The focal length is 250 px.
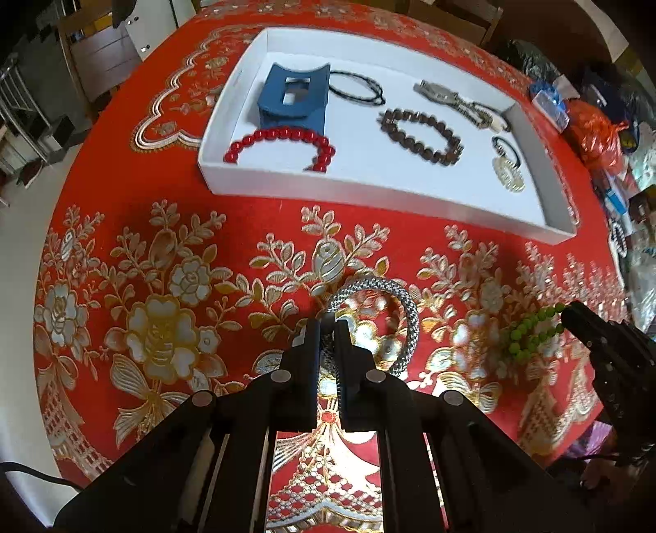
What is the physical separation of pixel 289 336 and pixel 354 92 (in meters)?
0.21

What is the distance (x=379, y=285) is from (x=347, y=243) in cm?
3.3

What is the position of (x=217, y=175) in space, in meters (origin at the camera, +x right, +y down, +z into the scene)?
(-0.060, -0.052, 0.124)

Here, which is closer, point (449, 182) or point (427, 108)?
point (449, 182)

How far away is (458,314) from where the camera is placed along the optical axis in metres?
0.15

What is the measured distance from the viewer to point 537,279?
175 mm

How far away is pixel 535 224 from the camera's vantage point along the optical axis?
15.3cm

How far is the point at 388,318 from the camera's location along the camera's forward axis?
0.14 m

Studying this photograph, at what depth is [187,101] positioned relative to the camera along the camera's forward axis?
0.547 feet

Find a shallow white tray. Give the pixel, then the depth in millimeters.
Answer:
(369,193), 142 millimeters

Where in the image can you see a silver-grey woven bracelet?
[404,312]

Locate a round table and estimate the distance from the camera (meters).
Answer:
(254, 213), 0.147 meters

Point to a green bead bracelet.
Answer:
(529,332)

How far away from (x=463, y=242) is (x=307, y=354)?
142 mm

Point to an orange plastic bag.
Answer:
[595,131]

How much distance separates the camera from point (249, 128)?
162mm

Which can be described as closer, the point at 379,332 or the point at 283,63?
the point at 379,332

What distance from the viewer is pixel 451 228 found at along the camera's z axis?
168 mm

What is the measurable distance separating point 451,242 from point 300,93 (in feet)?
0.56

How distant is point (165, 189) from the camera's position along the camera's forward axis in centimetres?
14.3

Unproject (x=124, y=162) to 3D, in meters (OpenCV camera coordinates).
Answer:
(-0.162, -0.085, 0.143)

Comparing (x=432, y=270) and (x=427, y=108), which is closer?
(x=432, y=270)
